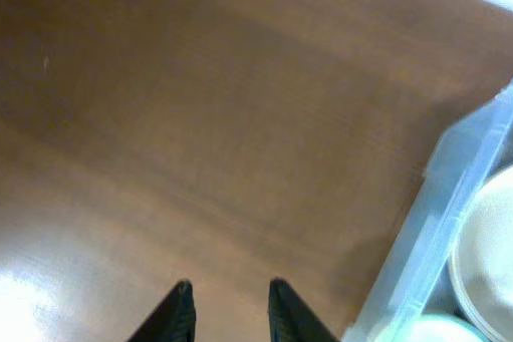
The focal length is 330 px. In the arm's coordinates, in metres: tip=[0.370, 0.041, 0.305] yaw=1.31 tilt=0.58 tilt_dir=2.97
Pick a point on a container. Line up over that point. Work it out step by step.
Container: at (505, 133)
Going straight down, the gripper lands at: (249, 238)
Gap right in the image ≈ 0.209 m
Gap up in the image ≈ 0.094 m
Image right, in the arm's axes = (cos(yaw), sin(yaw)) = (cos(1.31), sin(1.31)) = (0.258, 0.966)
Image up, in the arm's axes = (-sin(yaw), cos(yaw)) = (-0.966, 0.258)
Move = gap right · image right + gap up · image up = 0.209 · (0.258, 0.966) + 0.094 · (-0.966, 0.258) = (-0.037, 0.226) m
New position = tip + move = (0.370, 0.041) + (-0.037, 0.226) = (0.333, 0.267) m
Length of the move = √((-0.037)² + 0.226²) = 0.229 m
Lined up before the move (within 0.02 m)? 0.229 ≥ 0.02, so no
